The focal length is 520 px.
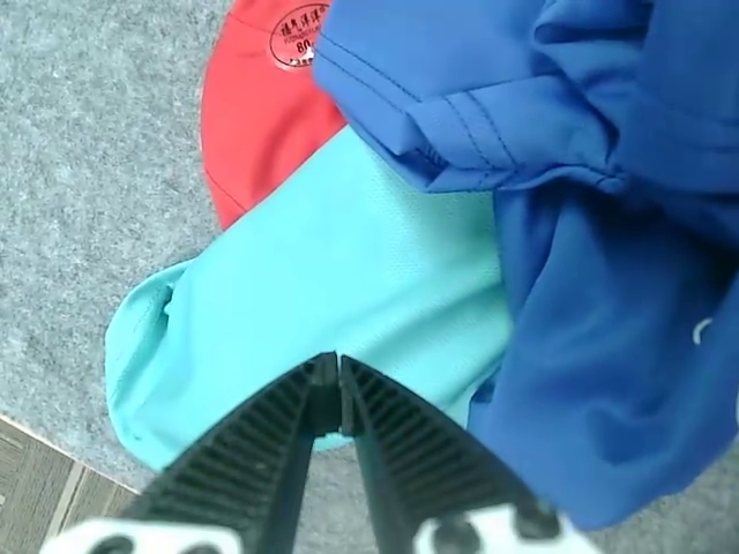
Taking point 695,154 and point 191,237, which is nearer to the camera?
point 695,154

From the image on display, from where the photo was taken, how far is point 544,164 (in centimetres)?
14.3

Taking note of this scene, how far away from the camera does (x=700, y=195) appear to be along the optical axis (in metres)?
0.130

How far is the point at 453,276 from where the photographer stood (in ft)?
0.567

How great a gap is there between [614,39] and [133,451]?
9.52 inches

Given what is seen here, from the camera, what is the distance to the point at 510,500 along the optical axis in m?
0.080

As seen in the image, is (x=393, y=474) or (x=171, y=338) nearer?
(x=393, y=474)

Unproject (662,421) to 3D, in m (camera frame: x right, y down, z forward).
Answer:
(0.071, 0.035, 0.126)

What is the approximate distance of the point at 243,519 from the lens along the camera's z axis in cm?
7.7

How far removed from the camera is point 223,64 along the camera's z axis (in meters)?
0.220

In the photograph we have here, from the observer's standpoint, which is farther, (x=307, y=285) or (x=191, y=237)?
(x=191, y=237)

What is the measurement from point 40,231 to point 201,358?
0.125 metres

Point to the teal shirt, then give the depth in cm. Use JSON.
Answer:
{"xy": [335, 264], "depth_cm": 19.1}

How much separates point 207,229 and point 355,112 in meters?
0.105

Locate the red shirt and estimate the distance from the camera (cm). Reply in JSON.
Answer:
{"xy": [261, 104], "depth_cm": 21.7}

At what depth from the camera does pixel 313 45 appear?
0.208 m

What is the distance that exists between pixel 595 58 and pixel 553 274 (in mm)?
58

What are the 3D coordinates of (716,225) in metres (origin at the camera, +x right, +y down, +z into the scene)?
(0.090, -0.014, 0.134)

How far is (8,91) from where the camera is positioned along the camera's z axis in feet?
0.827
